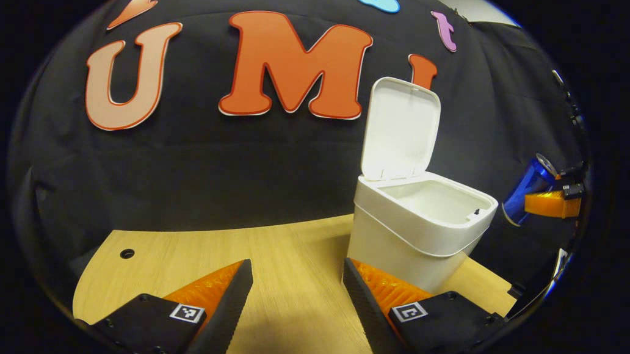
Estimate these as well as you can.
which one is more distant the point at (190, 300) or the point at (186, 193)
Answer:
point at (186, 193)
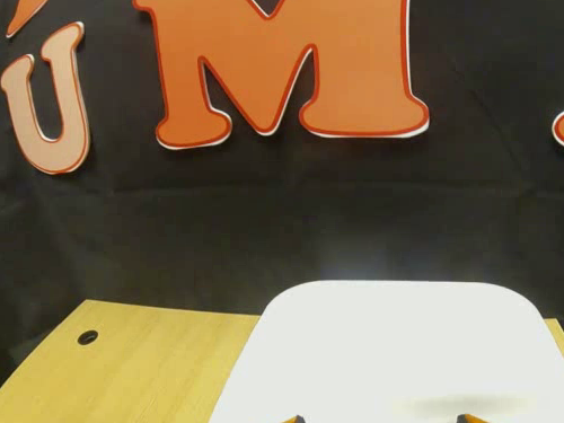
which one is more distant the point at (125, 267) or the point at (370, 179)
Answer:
point at (125, 267)
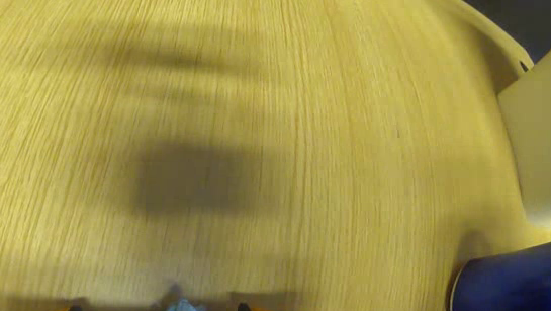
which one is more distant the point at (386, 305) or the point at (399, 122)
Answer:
point at (399, 122)
